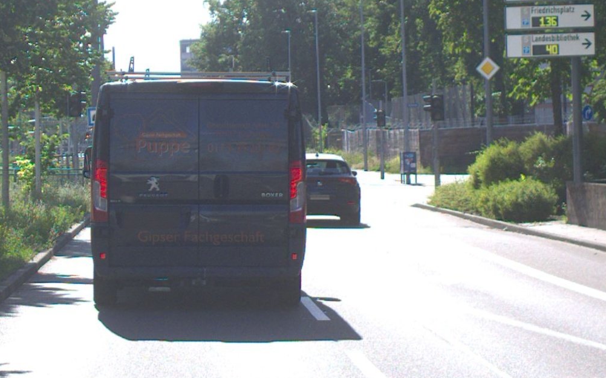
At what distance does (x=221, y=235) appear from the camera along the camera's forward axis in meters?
18.8

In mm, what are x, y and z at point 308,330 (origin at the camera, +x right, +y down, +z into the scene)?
(49, 1184, 17445)

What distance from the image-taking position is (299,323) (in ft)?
59.5

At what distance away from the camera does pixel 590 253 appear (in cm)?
2967

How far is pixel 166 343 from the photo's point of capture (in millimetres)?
16225

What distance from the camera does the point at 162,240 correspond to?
18.7 m

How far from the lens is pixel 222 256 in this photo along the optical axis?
1876 centimetres

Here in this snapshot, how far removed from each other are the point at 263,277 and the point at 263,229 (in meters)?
0.44

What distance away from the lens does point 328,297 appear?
2100 centimetres

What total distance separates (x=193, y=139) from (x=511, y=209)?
24656 millimetres

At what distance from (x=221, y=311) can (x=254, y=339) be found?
2.65 m

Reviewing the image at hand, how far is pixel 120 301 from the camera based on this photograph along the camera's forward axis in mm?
19338

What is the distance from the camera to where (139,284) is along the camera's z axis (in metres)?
18.8

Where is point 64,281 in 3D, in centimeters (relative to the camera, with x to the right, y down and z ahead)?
(-273, 105, 2359)

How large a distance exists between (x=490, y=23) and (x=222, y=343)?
37.0 m

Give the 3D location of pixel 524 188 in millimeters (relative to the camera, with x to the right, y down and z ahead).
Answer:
(4523, -3, 42728)

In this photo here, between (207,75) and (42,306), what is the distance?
2.79 meters
